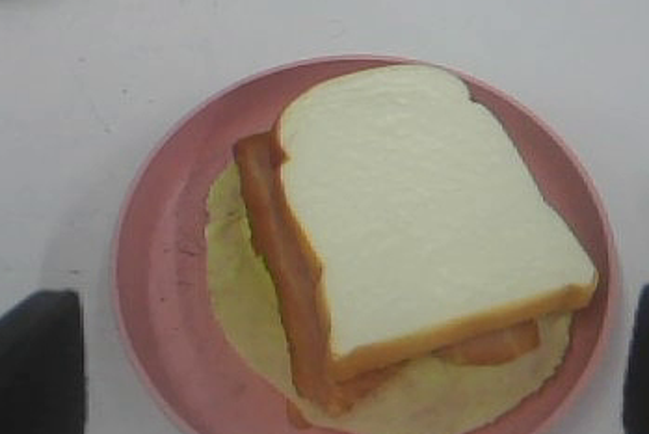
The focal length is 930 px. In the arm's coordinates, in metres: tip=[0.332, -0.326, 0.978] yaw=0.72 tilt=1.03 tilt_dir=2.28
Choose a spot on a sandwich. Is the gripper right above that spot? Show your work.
Sandwich: at (413, 215)
Going straight down, the gripper lands: below the image
Error right in the image: about 0.032 m
Error up in the image: about 0.147 m
Image right, in the arm's axes = (cos(yaw), sin(yaw)) = (cos(0.72), sin(0.72)) = (0.752, 0.659)
Image up, in the arm's axes = (-sin(yaw), cos(yaw)) = (-0.659, 0.752)
Move = error right * image right + error up * image up = 0.032 * (0.752, 0.659) + 0.147 * (-0.659, 0.752) = (-0.073, 0.132) m
Target = tip + move = (0.332, -0.326) + (-0.073, 0.132) = (0.259, -0.194) m
Distance to move = sqrt((-0.073)^2 + 0.132^2) = 0.151 m
Lined up (within 0.02 m)? 0.151 >= 0.02, so no
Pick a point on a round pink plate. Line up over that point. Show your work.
Round pink plate: at (162, 263)
Going straight down, the gripper lands: below the image
Error right in the image: about -0.074 m
Error up in the image: about 0.150 m
Image right, in the arm's axes = (cos(yaw), sin(yaw)) = (cos(0.72), sin(0.72)) = (0.752, 0.659)
Image up, in the arm's axes = (-sin(yaw), cos(yaw)) = (-0.659, 0.752)
Move = error right * image right + error up * image up = -0.074 * (0.752, 0.659) + 0.150 * (-0.659, 0.752) = (-0.154, 0.064) m
Target = tip + move = (0.332, -0.326) + (-0.154, 0.064) = (0.178, -0.262) m
Distance to move = sqrt((-0.154)^2 + 0.064^2) = 0.167 m
Lined up before moving (within 0.02 m)? 0.167 >= 0.02, so no
